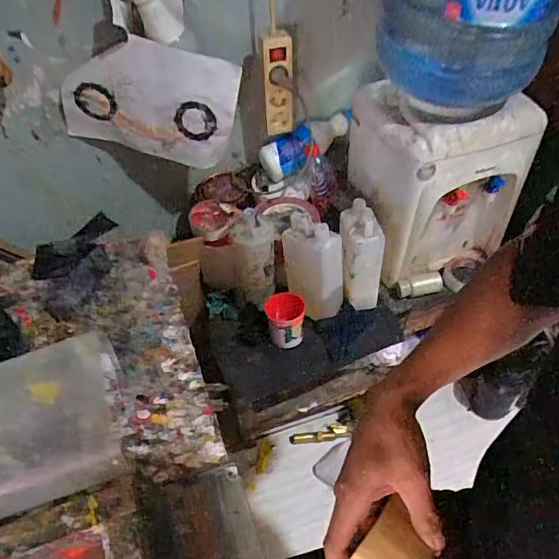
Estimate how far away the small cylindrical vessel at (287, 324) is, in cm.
94.2
